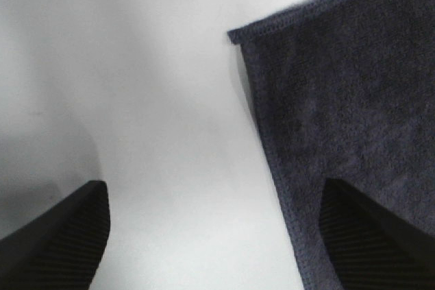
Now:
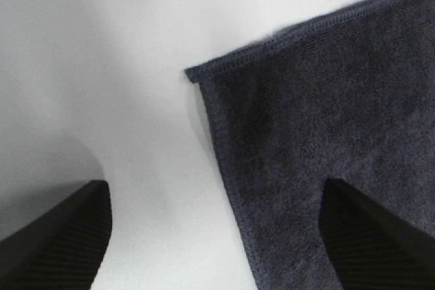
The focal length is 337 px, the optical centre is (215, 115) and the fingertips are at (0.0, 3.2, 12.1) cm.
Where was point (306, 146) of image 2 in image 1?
[343, 111]
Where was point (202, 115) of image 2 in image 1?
[243, 76]
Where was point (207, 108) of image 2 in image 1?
[247, 69]
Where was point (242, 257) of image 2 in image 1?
[278, 214]
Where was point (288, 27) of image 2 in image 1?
out of view
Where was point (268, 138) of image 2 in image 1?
[305, 101]
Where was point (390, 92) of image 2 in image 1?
[431, 59]
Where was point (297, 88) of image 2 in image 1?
[336, 53]
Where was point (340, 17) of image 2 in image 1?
out of view
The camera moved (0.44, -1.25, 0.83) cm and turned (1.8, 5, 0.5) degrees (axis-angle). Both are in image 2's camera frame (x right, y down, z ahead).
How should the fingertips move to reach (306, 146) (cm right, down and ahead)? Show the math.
Match in image 1: (343, 111)
Lens distortion: small
Without the rotation = (343, 111) rotated by (-1.8, -5, -0.5) degrees = (310, 121)
Parallax in y = 121 - 146 = -25 px
Pixels from centre = 121 - 115 = 6 px
Depth = (focal length × move down - pixels from centre × move ahead) / parallax = (337 × (-1.25) - 6 × 0.83) / (-25) = (-421.25 - 4.98) / (-25) = -426.23 / (-25) = 17.0 cm
Right of the camera = (x - centre x) × depth / focal length = (306 - 215) × 17.0 / 337 = 4.6 cm
Down from the camera = (y - centre y) × depth / focal length = (146 - 115) × 17.0 / 337 = 1.6 cm
Offset = (right, down, depth) - fingertips = (4.6, 1.6, 17.0) - (0.0, 3.2, 12.1) = (4.6, -1.6, 4.9) cm
If I closed now, would that point be between the fingertips? no
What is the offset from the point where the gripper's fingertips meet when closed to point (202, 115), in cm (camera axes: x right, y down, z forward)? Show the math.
Match in image 1: (243, 76)
Lens distortion: small
Without the rotation = (243, 76) rotated by (-1.8, -5, -0.5) degrees = (213, 87)
Parallax in y = 87 - 115 = -28 px
Pixels from centre = 87 - 115 = -28 px
Depth = (focal length × move down - pixels from centre × move ahead) / parallax = (337 × (-1.25) - (-28) × 0.83) / (-28) = (-421.25 - (-23.24)) / (-28) = -398.01 / (-28) = 14.2 cm
Right of the camera = (x - centre x) × depth / focal length = (202 - 215) × 14.2 / 337 = -0.5 cm
Down from the camera = (y - centre y) × depth / focal length = (115 - 115) × 14.2 / 337 = 0.0 cm
Offset = (right, down, depth) - fingertips = (-0.5, 0.0, 14.2) - (0.0, 3.2, 12.1) = (-0.5, -3.2, 2.1) cm
If I closed now, would that point be between the fingertips? no
